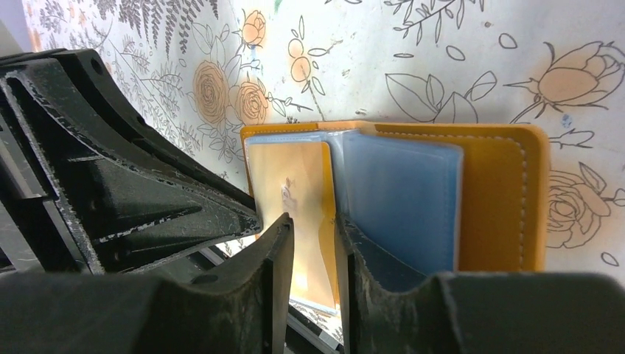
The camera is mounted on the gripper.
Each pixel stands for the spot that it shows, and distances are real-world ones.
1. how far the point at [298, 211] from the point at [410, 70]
3.3 inches.
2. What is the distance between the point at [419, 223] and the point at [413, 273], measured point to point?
1.5 inches.
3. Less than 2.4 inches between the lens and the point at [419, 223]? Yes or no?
No.
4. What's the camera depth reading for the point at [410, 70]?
4.7 inches.
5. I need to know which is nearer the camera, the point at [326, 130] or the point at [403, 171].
The point at [403, 171].
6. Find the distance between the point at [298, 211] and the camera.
6.4 inches.
